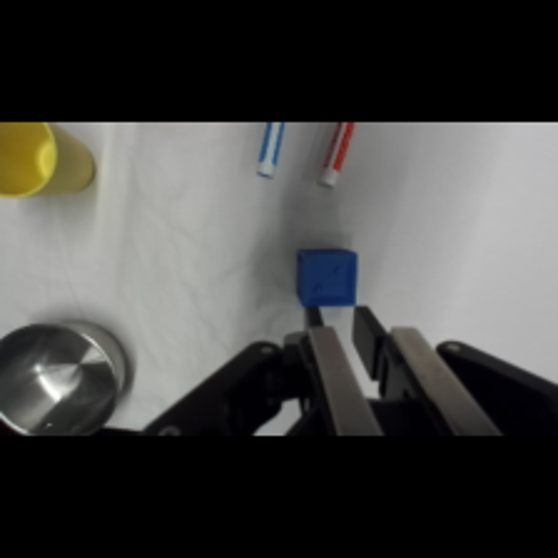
Query: Give the 3D coordinates of the yellow cup relative to the camera origin, in cm, with the axis convention x forward, y right, z down.
Result: (30.9, -24.8, -12.6)
